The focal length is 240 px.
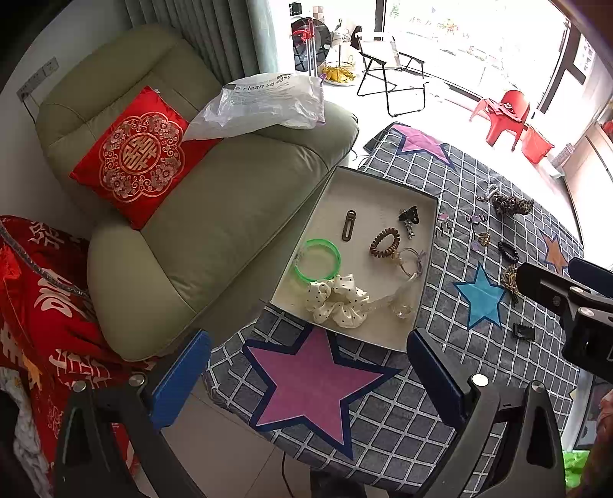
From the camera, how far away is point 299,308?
1.145ft

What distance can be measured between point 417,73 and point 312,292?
2.23 meters

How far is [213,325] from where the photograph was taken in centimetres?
57.1

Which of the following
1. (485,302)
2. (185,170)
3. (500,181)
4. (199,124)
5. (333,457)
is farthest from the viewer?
(185,170)

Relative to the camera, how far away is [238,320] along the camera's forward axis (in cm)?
60.0

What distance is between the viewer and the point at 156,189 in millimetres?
599

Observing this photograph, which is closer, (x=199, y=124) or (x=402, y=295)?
(x=402, y=295)

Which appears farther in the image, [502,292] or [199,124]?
[199,124]

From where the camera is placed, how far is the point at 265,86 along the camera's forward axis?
0.65m

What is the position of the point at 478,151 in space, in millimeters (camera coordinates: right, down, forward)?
(1305, -852, 1325)

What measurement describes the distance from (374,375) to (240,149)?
68.8 centimetres

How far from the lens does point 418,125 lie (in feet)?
4.67

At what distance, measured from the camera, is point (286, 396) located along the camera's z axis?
307 millimetres

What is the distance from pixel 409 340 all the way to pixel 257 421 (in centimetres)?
30.0

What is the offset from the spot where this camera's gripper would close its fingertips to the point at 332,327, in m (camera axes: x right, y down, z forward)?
(0.035, 0.062, 0.207)

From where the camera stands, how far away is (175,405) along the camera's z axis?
0.226ft

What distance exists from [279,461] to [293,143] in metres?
1.09

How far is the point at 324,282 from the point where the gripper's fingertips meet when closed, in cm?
21.3

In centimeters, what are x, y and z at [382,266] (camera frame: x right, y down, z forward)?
(12.2, 0.8, 37.8)

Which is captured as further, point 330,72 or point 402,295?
point 330,72

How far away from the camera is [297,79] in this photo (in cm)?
59.5

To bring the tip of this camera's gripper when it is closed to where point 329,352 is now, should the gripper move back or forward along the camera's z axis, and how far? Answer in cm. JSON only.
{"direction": "forward", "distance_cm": 20.2}

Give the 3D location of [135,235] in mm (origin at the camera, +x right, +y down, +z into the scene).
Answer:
(-531, -82, 577)

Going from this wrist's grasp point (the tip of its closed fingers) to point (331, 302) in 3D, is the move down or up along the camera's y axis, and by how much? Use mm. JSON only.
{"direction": "down", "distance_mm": 24}

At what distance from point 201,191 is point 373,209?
0.47 metres

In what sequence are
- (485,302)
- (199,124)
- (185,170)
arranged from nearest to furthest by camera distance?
(485,302)
(199,124)
(185,170)

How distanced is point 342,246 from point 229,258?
0.949ft
